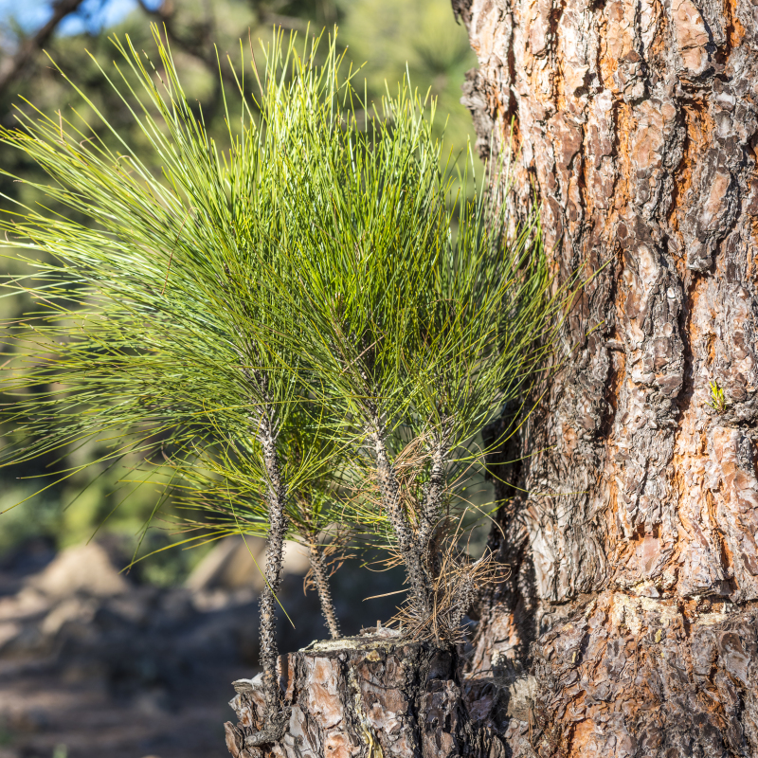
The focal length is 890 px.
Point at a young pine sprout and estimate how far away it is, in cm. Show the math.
Pixel: (403, 302)
Opposite edges: (334, 71), (456, 617)
Apparent size = sqrt((456 - 334)^2 + (617 - 71)^2) = 559 px
Actual size ≈ 50.0 cm
Distance = focal length * actual size / apparent size = 890 * 50.0 / 559 = 79.6 cm
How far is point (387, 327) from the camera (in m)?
0.769
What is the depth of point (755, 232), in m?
0.790
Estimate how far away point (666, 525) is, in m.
0.811
